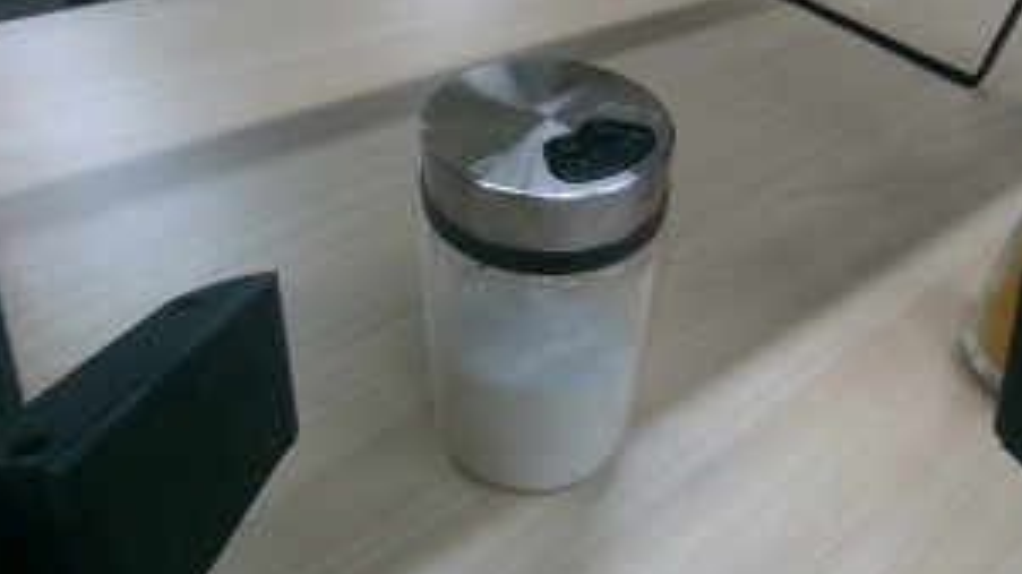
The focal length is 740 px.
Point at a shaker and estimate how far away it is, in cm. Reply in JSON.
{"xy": [544, 280], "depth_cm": 18.5}
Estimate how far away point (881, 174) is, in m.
0.398
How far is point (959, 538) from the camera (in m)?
0.242
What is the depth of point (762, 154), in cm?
40.5
